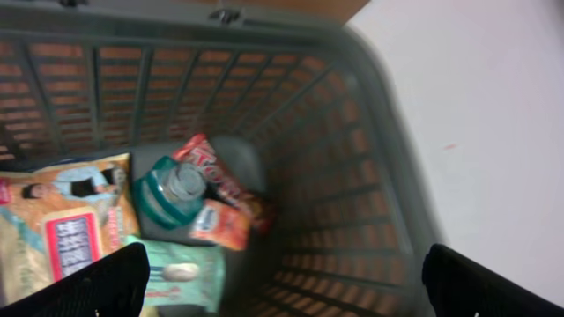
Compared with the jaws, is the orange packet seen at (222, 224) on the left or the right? left
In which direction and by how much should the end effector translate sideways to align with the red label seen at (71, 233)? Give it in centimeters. 22.4 cm to the left
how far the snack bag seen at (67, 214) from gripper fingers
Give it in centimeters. 30.7 cm
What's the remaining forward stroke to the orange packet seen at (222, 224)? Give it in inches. 9.5 in
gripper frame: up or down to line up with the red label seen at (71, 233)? down
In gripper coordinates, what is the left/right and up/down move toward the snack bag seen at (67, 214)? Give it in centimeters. 22.8 cm to the left, then 11.2 cm down
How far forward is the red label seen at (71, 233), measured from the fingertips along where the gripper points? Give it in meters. 0.163 m
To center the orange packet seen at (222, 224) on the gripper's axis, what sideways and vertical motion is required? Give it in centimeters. 8.4 cm to the left, then 18.1 cm down
